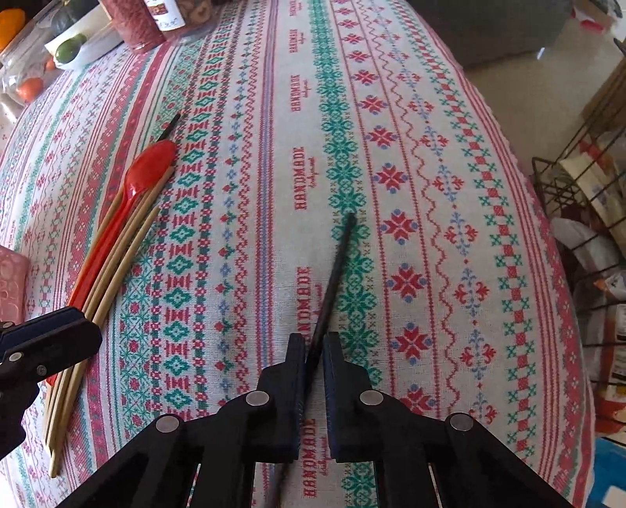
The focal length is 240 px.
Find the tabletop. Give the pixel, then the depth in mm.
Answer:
(449, 164), 145 mm

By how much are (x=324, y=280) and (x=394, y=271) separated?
0.110 feet

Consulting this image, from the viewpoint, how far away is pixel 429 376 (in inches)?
4.62

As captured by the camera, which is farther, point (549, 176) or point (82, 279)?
point (549, 176)

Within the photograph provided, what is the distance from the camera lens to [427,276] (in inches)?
5.15

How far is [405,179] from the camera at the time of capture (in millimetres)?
146

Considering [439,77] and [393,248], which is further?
[439,77]

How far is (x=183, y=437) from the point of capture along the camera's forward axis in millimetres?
63

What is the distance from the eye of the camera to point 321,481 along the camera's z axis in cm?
10.7

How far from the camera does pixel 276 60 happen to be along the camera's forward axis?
18.4 centimetres

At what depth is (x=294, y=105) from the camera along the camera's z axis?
0.552 ft

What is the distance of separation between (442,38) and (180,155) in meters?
0.529

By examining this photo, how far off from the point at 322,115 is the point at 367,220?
0.077m

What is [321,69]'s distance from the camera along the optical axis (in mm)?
177

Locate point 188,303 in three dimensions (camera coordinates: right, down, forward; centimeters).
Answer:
(-6.6, 2.2, 14.1)

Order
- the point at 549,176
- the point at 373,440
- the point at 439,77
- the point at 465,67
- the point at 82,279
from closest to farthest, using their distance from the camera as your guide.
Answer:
the point at 373,440 < the point at 82,279 < the point at 439,77 < the point at 549,176 < the point at 465,67

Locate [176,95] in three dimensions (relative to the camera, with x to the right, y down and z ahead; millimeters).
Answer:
(-111, -135, 185)

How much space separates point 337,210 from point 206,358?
10.0cm
